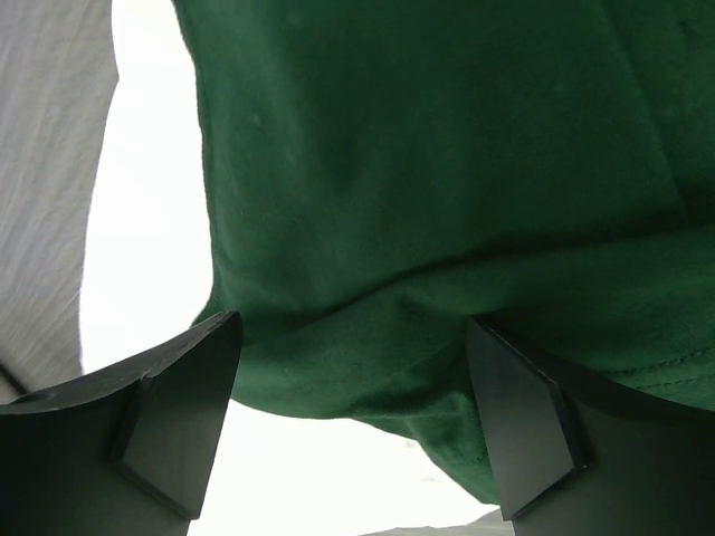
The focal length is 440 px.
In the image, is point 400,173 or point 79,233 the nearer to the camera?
point 400,173

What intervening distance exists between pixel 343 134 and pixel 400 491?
0.606 feet

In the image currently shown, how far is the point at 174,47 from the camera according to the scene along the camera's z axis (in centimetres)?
15.3

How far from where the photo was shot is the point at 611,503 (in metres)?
0.07

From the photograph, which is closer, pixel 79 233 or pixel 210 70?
pixel 210 70

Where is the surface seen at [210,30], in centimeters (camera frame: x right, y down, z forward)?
(-4.5, -7.2, 13.2)

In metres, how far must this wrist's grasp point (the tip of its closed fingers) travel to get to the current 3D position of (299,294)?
0.02

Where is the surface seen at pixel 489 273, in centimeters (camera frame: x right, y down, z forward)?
(3.6, 0.2, 12.1)

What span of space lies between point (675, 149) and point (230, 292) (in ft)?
0.49

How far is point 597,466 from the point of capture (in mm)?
68

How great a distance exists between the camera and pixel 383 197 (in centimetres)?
12.8

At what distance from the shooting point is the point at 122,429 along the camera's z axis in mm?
76

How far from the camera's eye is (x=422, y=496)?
219 millimetres

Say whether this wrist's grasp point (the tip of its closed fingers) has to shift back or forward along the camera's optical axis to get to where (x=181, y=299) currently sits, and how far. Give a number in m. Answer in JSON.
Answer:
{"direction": "forward", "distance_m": 0.089}

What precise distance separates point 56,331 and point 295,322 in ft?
0.99

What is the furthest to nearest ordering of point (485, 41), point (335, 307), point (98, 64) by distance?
point (98, 64) > point (335, 307) > point (485, 41)

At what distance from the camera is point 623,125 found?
101 mm

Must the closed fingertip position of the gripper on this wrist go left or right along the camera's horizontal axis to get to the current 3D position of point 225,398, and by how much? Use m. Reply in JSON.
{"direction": "left", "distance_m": 0.038}

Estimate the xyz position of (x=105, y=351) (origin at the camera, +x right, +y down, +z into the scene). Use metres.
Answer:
(-0.192, 0.063, 0.328)

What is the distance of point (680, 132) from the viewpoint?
0.10 metres

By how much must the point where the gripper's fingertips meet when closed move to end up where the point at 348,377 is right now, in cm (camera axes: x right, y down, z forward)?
(-0.1, 2.1, 0.4)

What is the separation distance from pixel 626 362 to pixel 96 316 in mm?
317

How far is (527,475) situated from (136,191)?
7.84 inches

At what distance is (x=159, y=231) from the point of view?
0.709 ft

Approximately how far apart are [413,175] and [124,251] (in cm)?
18.9

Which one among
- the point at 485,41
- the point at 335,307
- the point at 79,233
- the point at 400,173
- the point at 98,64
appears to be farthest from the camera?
the point at 79,233

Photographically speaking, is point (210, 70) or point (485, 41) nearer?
point (485, 41)
